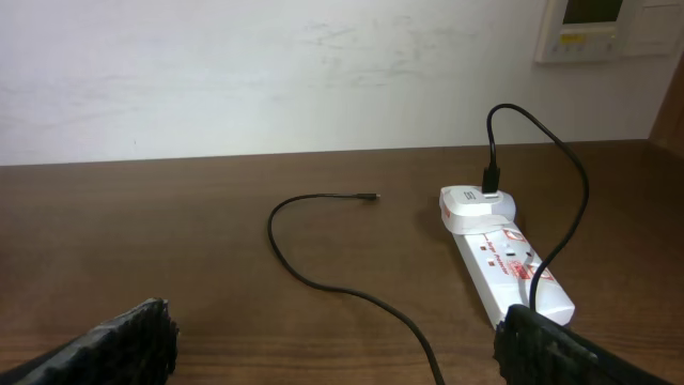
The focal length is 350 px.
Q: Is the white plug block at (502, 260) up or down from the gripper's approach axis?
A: down
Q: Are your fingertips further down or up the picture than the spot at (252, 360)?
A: up
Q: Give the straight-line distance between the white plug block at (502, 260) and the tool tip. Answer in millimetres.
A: 277 mm
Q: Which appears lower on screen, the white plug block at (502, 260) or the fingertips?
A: the fingertips
